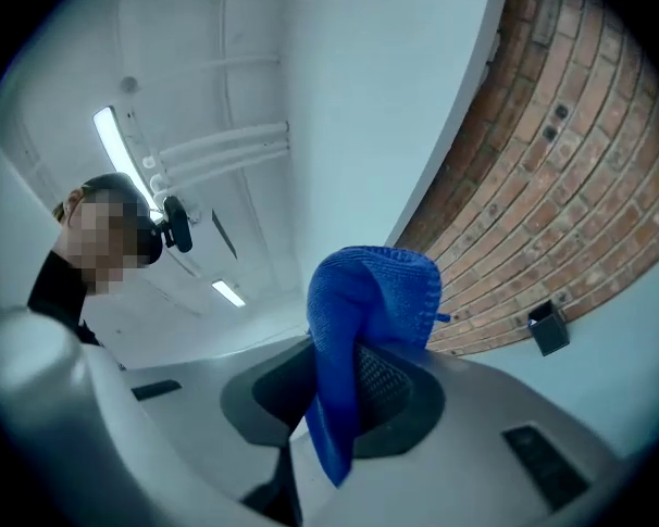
depth from camera for the cloth at (364,312)
Report lengths in centimetres. Answer: Roughly 9.9 cm from the viewpoint.
what depth is point (431,118) at
Report lengths in centimetres. Answer: The camera is 32.1 cm from point (431,118).
Verify: point (429,124) has smaller depth from the camera than point (448,326). Answer: Yes
I want the one farther from the camera, point (246,258) or point (334,339). Answer: Point (246,258).
Estimate depth: point (371,308). Report lengths in centimetres. Answer: About 9.9 cm.
